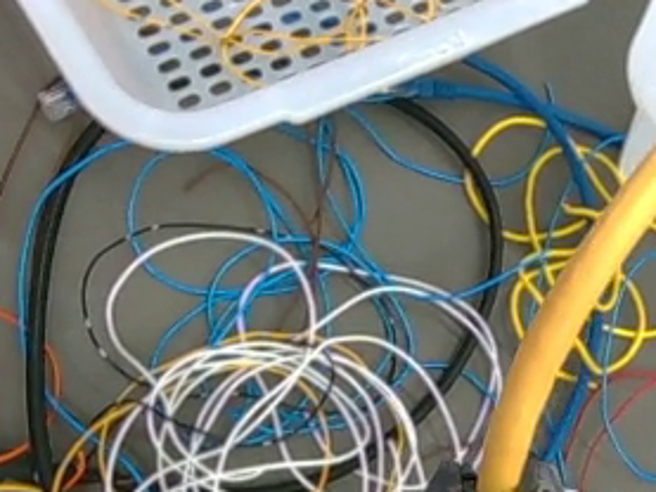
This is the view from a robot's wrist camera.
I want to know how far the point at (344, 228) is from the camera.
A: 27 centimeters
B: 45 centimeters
B
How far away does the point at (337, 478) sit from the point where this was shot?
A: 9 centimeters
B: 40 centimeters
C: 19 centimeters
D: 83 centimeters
B
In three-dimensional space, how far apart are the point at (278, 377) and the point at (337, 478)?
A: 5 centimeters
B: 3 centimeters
A
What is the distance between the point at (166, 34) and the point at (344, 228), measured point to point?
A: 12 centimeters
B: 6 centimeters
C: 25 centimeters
A
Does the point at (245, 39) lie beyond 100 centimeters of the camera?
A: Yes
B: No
B
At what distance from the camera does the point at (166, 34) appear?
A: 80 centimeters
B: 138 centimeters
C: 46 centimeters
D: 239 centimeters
C
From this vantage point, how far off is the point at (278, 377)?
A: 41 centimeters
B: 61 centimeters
A
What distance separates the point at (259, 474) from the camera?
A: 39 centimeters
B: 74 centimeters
A
